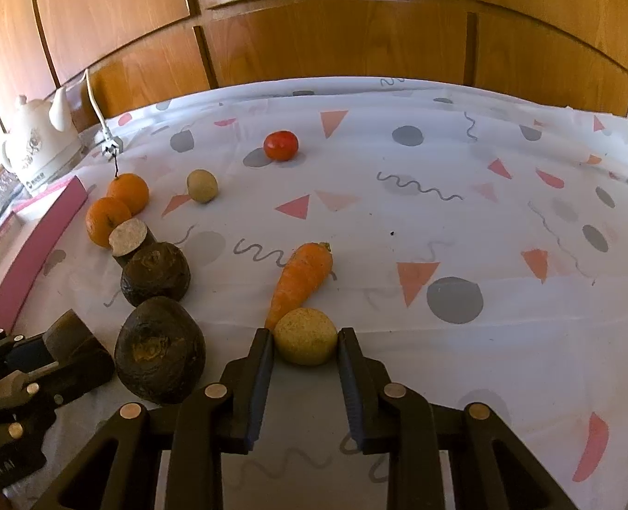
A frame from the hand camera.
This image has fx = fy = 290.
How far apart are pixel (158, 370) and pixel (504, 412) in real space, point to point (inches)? 5.8 inches.
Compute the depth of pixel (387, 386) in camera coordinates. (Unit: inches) 3.1 inches.
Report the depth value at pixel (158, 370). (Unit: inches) 3.8 inches.
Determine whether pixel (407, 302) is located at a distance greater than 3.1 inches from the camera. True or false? True.
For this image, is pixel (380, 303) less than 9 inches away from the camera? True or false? True.
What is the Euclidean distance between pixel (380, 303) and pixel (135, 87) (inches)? 20.7 inches.
